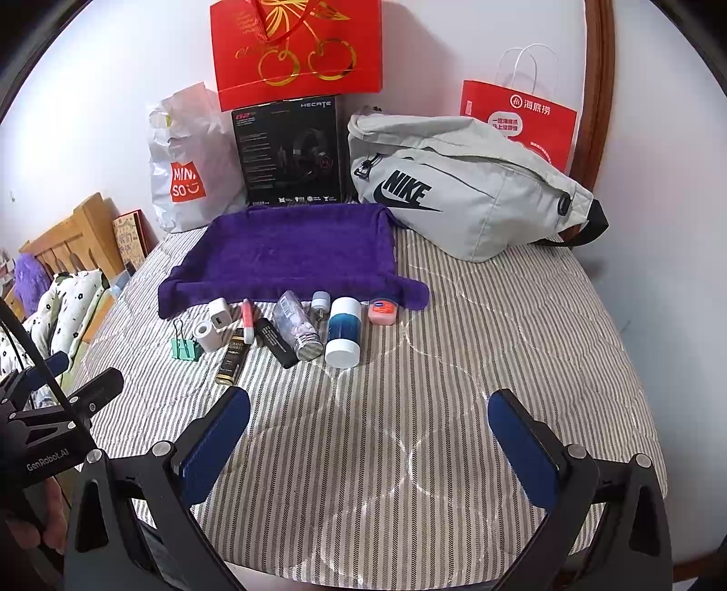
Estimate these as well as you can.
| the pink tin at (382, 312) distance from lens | 32.5 cm |
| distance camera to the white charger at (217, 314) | 32.2 cm |
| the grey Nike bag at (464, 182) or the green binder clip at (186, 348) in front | The green binder clip |
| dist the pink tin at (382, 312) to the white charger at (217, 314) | 20.9 cm |
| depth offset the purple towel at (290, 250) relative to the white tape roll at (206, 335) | 14.5 cm |
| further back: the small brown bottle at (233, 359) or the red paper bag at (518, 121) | The red paper bag |
